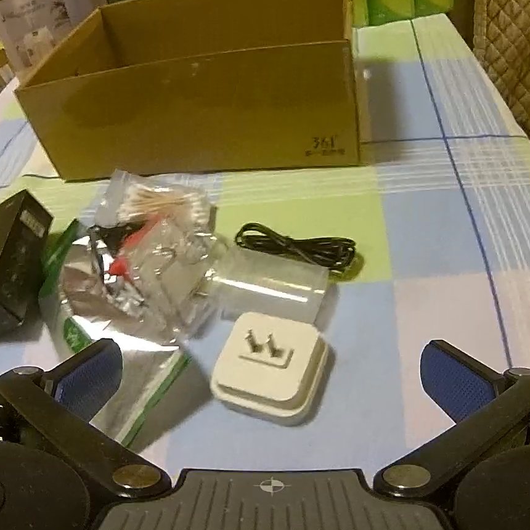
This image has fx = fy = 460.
[request] As seen in the photo, which lies farther from the camera: the large cardboard box at (233, 75) or the white two-prong plug adapter?
[reply] the large cardboard box
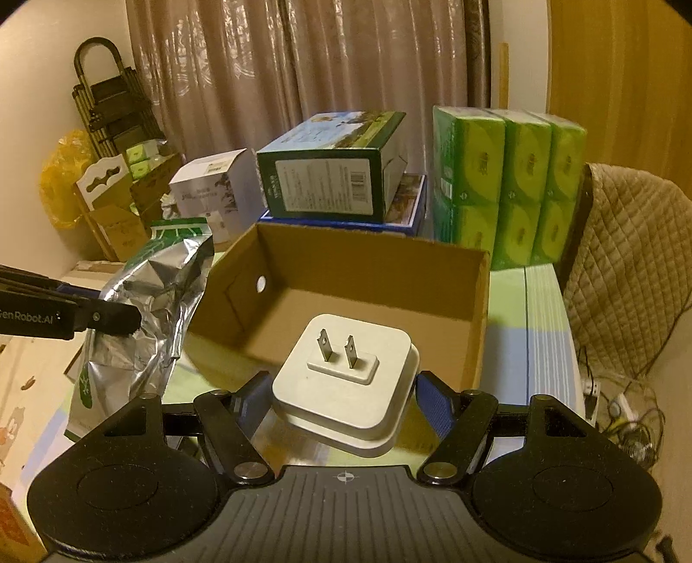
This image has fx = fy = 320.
[request] As seen in the photo, which lies farther from the camera: the cardboard box at (280, 276) or the square white plug adapter?
[reply] the cardboard box
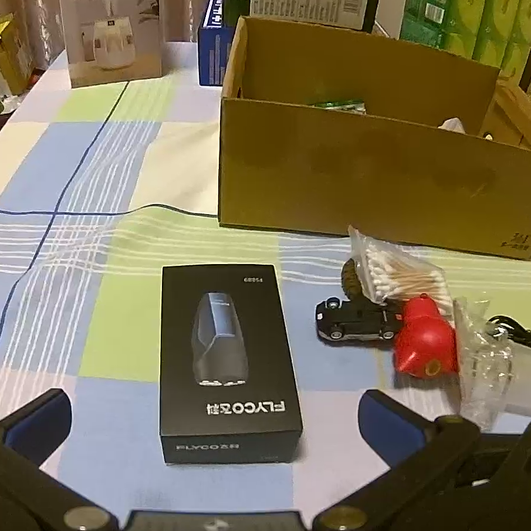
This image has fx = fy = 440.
[request] As seen in the photo, which lies farther from the camera: the cardboard box at (385, 173) or the black product box at (229, 403)?
[reply] the cardboard box
